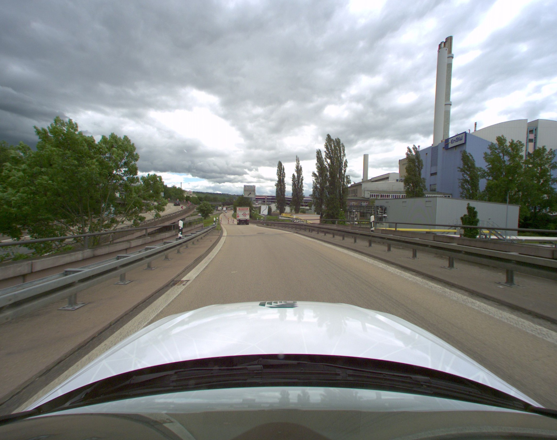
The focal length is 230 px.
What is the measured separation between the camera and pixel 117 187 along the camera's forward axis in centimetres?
1328

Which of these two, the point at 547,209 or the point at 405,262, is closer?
the point at 405,262

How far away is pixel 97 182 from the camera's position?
10.7 meters

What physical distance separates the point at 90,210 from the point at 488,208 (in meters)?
64.3

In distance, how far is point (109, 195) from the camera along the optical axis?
1154 centimetres

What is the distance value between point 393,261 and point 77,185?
13.3 metres

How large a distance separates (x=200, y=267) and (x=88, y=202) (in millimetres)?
9069

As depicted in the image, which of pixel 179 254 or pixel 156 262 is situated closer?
pixel 156 262

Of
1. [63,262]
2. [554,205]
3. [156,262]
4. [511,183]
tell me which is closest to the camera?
[63,262]

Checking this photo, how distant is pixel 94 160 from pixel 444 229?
49.5 metres

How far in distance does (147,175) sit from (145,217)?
2428 mm

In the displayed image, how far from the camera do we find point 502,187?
5691cm

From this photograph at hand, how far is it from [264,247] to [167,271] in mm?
5246

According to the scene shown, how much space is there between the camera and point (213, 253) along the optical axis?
9.49 m

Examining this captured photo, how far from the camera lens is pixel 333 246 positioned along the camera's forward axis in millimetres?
10350

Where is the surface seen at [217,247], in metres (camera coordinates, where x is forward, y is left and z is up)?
(10.98, 2.90, -1.30)

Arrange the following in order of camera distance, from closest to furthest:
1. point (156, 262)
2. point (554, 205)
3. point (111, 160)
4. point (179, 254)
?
point (156, 262) < point (179, 254) < point (111, 160) < point (554, 205)

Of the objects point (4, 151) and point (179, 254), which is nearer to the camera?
point (179, 254)

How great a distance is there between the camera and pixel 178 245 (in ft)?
25.4

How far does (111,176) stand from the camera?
1069 centimetres

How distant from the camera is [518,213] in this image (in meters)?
48.3

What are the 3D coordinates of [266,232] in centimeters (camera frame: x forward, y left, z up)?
(1948, 105, -105)

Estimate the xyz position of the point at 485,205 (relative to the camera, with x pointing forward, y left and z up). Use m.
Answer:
(48.26, -42.48, 2.92)
